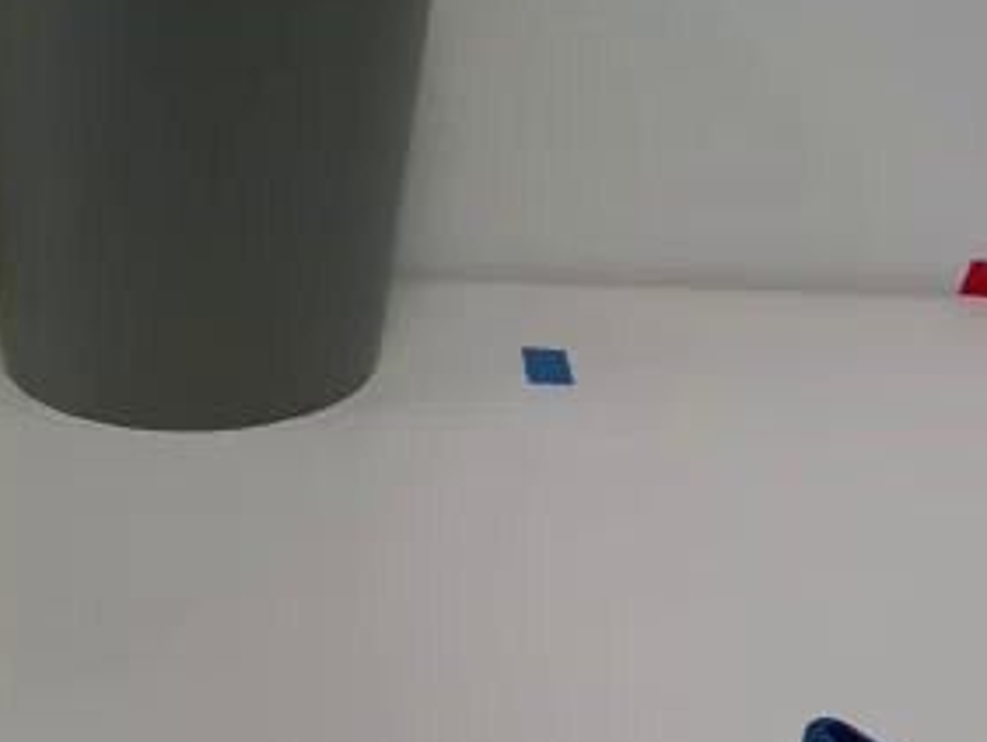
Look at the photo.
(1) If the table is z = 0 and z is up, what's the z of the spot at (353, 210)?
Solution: Its height is 3.2 inches.
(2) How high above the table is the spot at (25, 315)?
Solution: Its height is 1.4 inches.
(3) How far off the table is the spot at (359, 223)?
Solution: It's 2.9 inches up.
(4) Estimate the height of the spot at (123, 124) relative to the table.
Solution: It's 4.6 inches up.
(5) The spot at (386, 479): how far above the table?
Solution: It's 0.0 inches up.
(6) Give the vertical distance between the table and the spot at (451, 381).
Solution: Its height is 0.0 inches.
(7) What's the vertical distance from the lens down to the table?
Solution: The camera is at 8.8 inches.
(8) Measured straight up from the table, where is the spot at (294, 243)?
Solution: Its height is 2.8 inches.
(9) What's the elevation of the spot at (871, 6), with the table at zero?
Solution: Its height is 5.4 inches.
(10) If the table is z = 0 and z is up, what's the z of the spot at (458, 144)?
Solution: It's 2.7 inches up.
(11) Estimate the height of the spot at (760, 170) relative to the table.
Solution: It's 2.3 inches up.
